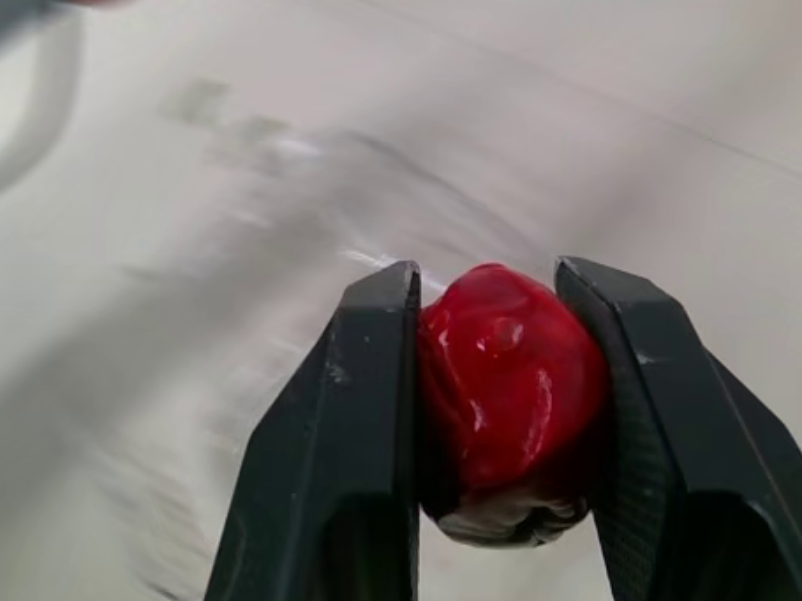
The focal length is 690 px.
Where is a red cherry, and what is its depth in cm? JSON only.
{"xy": [513, 379], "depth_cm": 7.0}
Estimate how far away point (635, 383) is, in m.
0.07
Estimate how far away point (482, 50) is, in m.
0.43
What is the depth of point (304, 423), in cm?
6.3
